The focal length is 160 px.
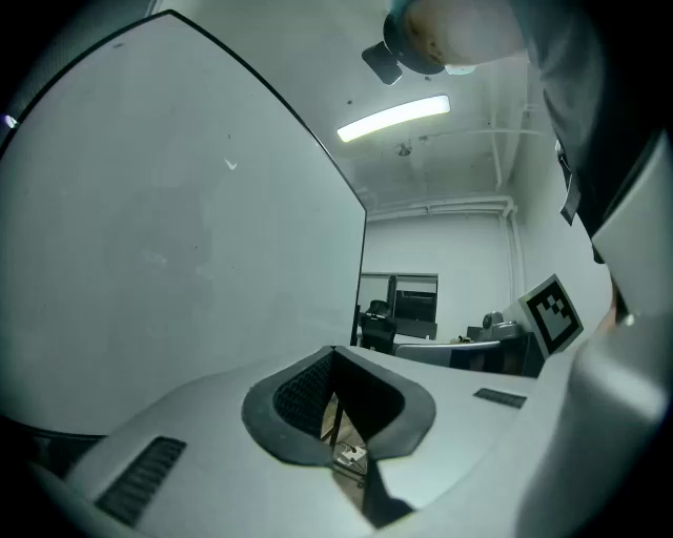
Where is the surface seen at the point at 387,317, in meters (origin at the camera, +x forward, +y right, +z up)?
(1.657, 0.566, -0.551)

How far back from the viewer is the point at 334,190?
23.00 inches

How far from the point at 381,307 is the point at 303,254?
58.41 inches

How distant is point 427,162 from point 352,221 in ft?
6.38

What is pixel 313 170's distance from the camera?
0.47m

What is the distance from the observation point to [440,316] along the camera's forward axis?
6.282ft

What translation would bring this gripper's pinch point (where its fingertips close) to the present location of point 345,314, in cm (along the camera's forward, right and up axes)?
(56.6, 3.3, -15.2)

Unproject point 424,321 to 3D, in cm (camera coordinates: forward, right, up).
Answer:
(207.7, 128.5, -77.6)

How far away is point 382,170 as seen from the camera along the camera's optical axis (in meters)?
2.08

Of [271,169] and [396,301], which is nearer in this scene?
[271,169]

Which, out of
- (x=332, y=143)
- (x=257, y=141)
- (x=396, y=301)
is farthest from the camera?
(x=396, y=301)

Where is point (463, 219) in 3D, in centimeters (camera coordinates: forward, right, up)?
(201.2, 196.1, 75.4)

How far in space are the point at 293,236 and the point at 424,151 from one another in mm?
2214

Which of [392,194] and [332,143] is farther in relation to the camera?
[392,194]

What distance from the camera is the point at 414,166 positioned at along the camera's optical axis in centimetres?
185.7

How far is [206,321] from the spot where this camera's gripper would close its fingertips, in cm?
26.3

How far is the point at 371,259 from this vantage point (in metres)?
2.77

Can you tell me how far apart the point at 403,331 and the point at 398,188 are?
7.162 feet

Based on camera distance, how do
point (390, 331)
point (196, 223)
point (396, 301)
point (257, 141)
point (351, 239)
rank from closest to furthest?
point (196, 223)
point (257, 141)
point (351, 239)
point (390, 331)
point (396, 301)

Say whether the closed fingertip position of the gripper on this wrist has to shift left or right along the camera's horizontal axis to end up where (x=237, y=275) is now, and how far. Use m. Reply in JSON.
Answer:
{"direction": "left", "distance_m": 0.199}

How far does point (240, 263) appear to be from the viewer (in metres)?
0.29

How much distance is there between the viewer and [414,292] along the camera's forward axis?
226.9cm

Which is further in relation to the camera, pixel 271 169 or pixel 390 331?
pixel 390 331

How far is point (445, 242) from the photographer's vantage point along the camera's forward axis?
211.6 centimetres

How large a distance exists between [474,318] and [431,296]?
0.67 metres

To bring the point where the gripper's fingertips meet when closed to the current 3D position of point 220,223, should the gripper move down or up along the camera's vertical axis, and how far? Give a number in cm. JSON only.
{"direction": "up", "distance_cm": 13.5}

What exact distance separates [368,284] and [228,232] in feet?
8.46
